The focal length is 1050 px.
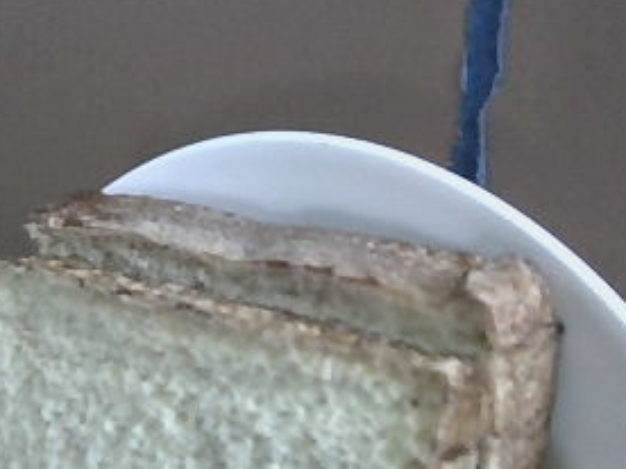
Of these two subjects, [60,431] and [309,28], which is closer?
[60,431]

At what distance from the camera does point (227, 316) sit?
17.0cm

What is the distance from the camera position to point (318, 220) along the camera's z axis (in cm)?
19.7

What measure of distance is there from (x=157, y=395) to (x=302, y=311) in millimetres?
29

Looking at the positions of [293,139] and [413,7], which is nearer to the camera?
[293,139]

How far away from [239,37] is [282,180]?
0.065 metres

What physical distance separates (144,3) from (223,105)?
1.61 inches

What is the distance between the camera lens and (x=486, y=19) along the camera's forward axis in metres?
0.213

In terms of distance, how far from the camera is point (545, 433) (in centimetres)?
17.2

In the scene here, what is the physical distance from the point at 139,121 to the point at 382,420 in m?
0.143

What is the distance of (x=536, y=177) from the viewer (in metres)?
0.205

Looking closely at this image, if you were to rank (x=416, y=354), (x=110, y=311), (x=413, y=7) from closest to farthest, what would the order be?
1. (x=416, y=354)
2. (x=110, y=311)
3. (x=413, y=7)

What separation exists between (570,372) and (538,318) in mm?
14

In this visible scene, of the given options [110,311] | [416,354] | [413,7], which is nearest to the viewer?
[416,354]

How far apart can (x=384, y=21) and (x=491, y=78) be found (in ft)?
0.098

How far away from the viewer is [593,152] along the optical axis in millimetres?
199

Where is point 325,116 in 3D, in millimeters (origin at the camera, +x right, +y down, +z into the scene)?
(3, -27, 237)

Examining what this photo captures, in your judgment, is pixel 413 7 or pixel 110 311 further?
pixel 413 7

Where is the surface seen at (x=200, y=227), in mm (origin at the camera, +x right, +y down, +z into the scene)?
(-21, -1, 199)

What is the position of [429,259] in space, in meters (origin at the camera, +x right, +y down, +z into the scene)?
(0.019, 0.004, 0.175)

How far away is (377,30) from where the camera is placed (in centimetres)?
22.9

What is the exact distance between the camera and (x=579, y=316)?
165 millimetres

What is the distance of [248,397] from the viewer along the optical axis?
166mm
